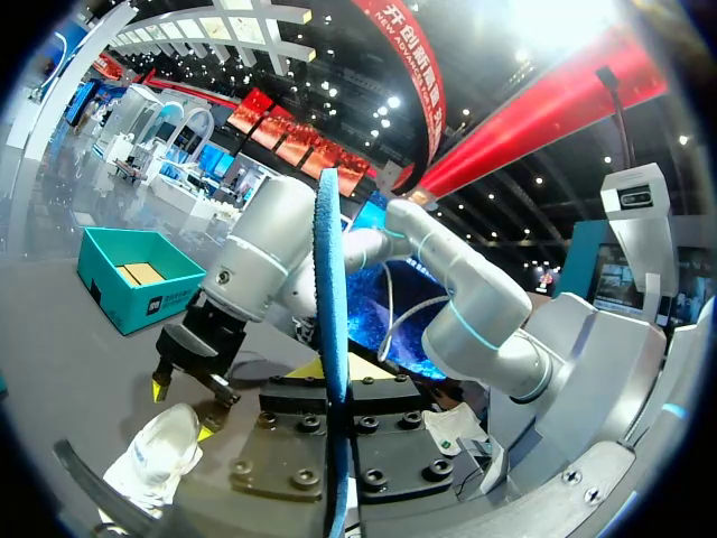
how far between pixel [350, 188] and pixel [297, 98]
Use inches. 134.0 in
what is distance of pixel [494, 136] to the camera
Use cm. 331.3 cm
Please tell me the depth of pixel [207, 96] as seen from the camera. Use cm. 498.9 cm
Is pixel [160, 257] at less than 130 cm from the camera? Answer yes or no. Yes
